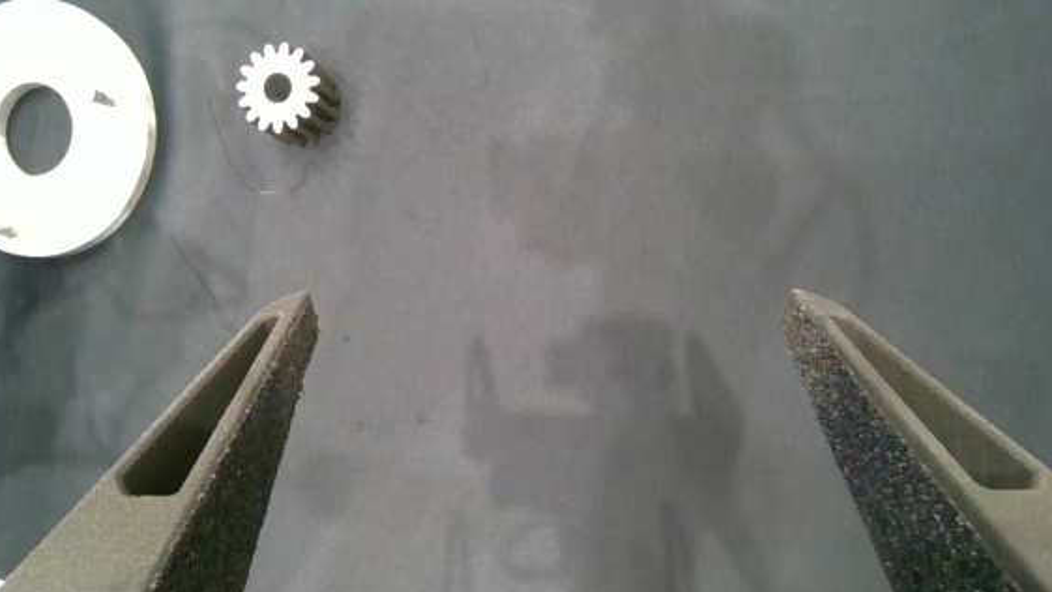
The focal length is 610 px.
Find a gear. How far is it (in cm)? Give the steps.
Position in the image: (287, 85)
Opposite edges: (260, 127), (315, 63)
Apparent size = sqrt((315 - 260)**2 + (127 - 63)**2) = 84 px
Physical size ~ 4.0 cm
Depth = focal length * physical size / apparent size = 610 * 4.0 / 84 = 29.0 cm
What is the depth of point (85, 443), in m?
0.34
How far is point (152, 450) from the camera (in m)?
0.08
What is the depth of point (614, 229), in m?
0.29
